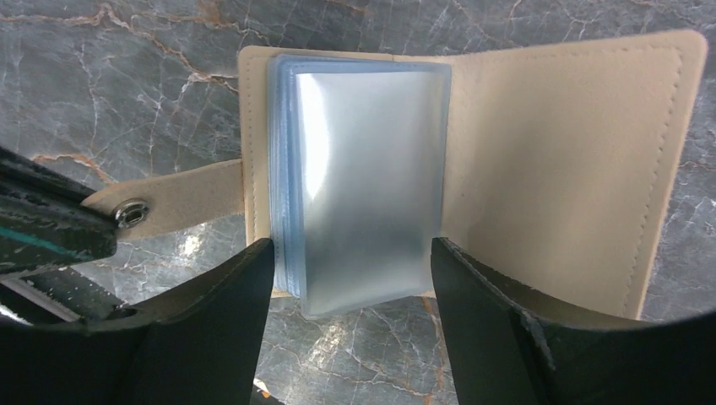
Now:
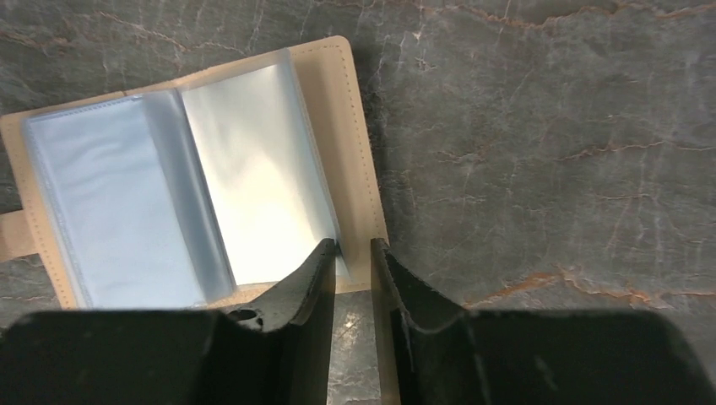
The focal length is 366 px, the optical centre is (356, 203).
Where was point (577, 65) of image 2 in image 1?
out of view
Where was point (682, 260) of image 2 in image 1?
out of view
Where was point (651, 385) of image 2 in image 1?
on the gripper
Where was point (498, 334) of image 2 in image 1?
on the gripper
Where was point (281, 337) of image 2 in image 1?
on the gripper
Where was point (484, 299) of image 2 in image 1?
out of view
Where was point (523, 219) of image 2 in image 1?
out of view
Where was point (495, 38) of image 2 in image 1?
out of view
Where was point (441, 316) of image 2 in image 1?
on the gripper
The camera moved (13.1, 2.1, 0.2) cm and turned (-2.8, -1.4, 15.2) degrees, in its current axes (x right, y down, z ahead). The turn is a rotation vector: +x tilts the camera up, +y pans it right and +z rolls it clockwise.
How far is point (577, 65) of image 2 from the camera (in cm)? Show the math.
In image 1: out of view, so can't triangulate
Depth ≈ 15.5 cm
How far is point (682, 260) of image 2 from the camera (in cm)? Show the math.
In image 1: out of view, so can't triangulate
Depth ≈ 16.9 cm
